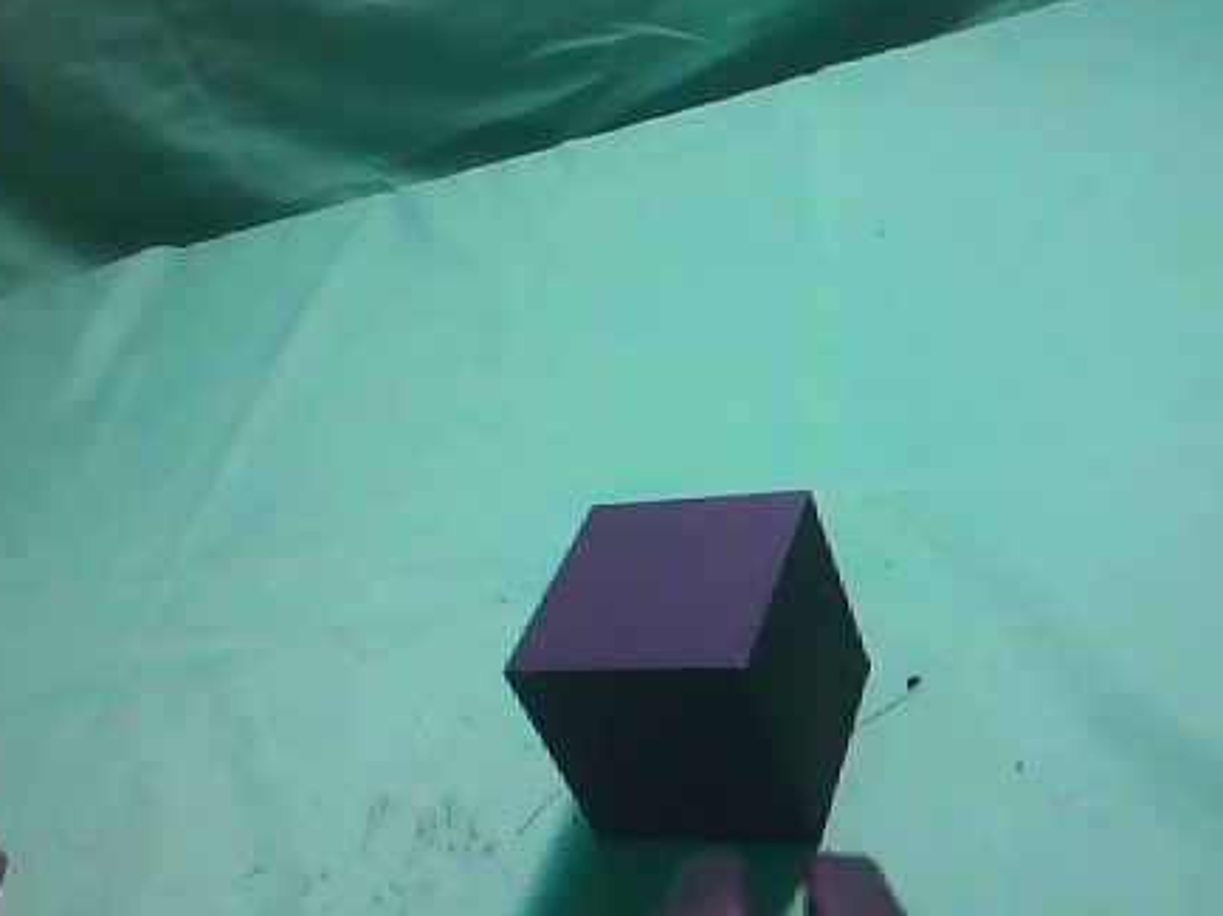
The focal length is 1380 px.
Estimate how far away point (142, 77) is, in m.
0.727
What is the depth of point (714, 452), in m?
0.437
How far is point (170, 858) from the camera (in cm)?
36.0
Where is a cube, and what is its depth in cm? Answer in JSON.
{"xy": [688, 672], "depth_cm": 27.4}
